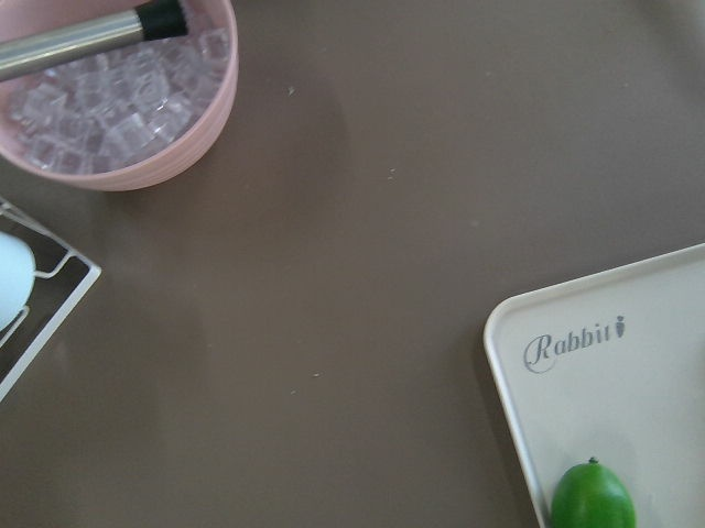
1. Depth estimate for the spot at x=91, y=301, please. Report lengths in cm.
42.8
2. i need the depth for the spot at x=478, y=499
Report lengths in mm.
386
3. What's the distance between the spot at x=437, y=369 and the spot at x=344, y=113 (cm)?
23.9
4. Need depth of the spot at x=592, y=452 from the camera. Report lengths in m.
0.390
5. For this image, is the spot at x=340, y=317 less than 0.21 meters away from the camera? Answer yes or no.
No
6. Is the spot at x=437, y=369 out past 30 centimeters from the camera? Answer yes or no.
Yes
